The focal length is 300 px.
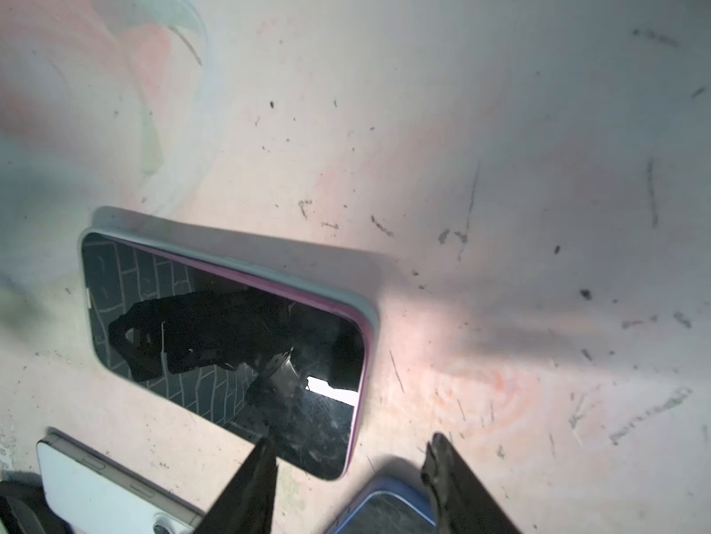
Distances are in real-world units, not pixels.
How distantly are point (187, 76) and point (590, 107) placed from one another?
13.9cm

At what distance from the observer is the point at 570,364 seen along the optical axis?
105 millimetres

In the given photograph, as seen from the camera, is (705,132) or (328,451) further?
(328,451)

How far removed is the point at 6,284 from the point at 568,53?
29.6 centimetres

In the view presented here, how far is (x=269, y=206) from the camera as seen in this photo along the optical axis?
122 millimetres

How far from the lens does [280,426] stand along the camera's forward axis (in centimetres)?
13.8

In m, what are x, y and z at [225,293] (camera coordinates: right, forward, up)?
(-0.056, 0.128, -0.011)

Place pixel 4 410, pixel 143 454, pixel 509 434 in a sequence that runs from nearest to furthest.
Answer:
pixel 509 434
pixel 143 454
pixel 4 410

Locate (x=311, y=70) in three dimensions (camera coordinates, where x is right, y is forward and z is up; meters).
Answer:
(-0.015, 0.106, 0.063)

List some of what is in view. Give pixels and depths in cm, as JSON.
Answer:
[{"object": "pale grey phone case", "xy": [237, 265], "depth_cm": 13.2}, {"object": "blue-edged phone", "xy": [389, 507], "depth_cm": 12.8}]

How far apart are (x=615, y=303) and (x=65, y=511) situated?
36.4 centimetres

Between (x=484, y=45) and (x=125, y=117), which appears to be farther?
(x=125, y=117)

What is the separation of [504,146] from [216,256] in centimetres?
11.9

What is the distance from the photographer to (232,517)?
0.207 ft

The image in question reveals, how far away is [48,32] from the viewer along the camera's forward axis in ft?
0.43

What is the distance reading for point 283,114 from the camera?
0.11 meters

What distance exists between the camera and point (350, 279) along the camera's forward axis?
120 millimetres

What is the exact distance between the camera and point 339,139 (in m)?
0.11
